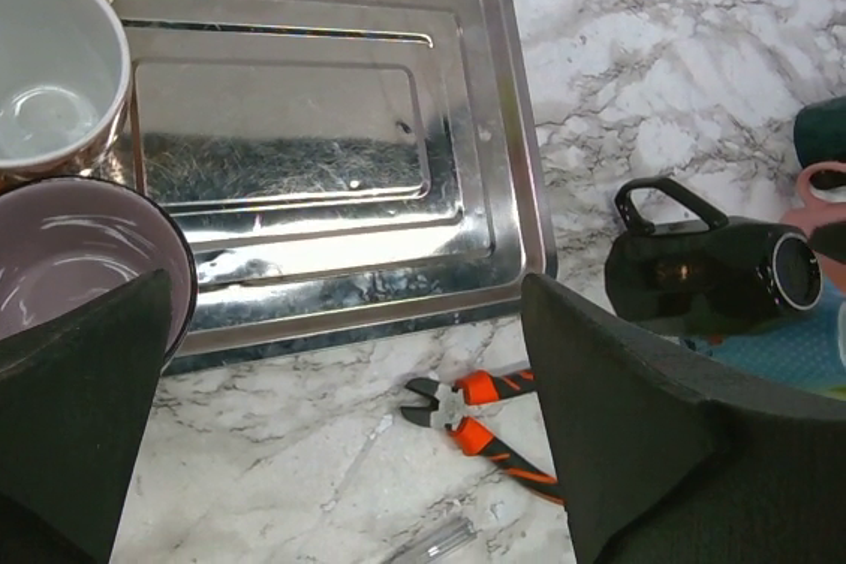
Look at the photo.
> What's the minimum gripper opening that fits around the black mug at (x=714, y=276)?
83 mm, roughly.
> The steel tray or the pale mug at (x=9, y=77), farther from camera?
It would be the steel tray.
> How far off is the black mug at (x=714, y=276) from the pale mug at (x=9, y=77)?
Estimated: 403 mm.
